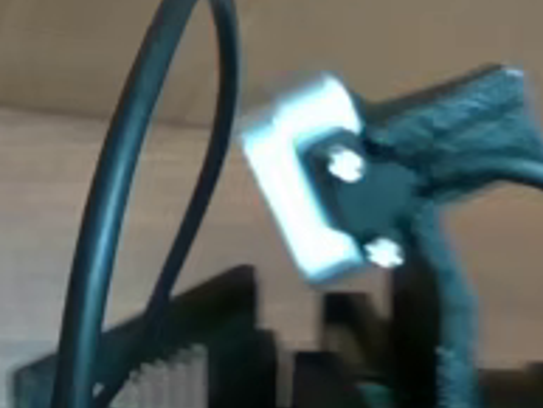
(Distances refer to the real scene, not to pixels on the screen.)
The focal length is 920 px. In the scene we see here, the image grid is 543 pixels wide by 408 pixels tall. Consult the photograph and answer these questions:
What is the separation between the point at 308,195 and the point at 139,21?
0.386 metres

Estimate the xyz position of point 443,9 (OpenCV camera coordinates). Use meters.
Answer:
(0.102, -0.120, 0.594)

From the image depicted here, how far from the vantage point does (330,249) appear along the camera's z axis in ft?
0.621

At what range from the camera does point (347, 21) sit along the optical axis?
587 millimetres

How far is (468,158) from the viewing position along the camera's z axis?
0.190m

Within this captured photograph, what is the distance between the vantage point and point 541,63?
26.39 inches

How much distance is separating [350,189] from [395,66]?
468mm

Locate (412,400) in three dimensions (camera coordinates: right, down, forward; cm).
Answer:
(2.8, 4.1, 20.3)

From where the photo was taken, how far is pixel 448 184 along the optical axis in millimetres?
190

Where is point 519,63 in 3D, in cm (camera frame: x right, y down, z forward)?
(16.2, -9.6, 66.5)

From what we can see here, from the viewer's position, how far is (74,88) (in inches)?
23.41

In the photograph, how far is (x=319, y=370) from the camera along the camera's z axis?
0.696 ft

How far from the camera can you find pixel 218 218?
24.91 inches

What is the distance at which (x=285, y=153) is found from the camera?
0.185 m

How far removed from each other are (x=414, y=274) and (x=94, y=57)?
1.346 feet
